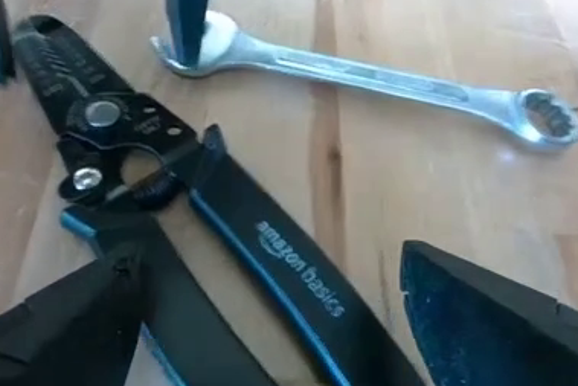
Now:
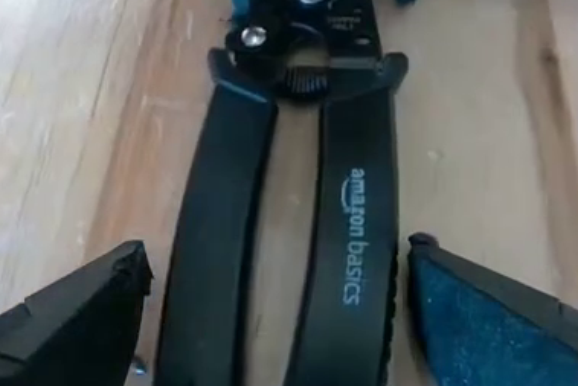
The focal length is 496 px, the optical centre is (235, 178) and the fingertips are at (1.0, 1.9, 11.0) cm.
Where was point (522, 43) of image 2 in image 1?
[314, 139]
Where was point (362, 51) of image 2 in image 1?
[181, 139]
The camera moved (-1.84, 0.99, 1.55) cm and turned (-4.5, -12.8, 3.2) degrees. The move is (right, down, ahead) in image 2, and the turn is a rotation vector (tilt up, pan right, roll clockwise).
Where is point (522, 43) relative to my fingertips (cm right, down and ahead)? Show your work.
In image 1: (314, 139)
Lens distortion: small
Without the rotation = (314, 139) rotated by (4.5, 12.8, -3.2) degrees = (432, 88)
Shift in x = 432 - 522 = -90 px
Pixels from centre = 432 - 235 = 197 px
Depth = (focal length × move right - pixels from centre × move ahead) / shift = (496 × (-1.84) - 197 × 1.55) / (-90) = (-912.64 - 305.35) / (-90) = -1217.99 / (-90) = 13.5 cm
Right of the camera = (x - centre x) × depth / focal length = (522 - 235) × 13.5 / 496 = 7.8 cm
Down from the camera = (y - centre y) × depth / focal length = (43 - 178) × 13.5 / 496 = -3.7 cm
Offset = (right, down, depth) - fingertips = (7.8, -3.7, 13.5) - (1.0, 1.9, 11.0) = (6.8, -5.6, 2.5) cm
Is that point where the fingertips would close? no
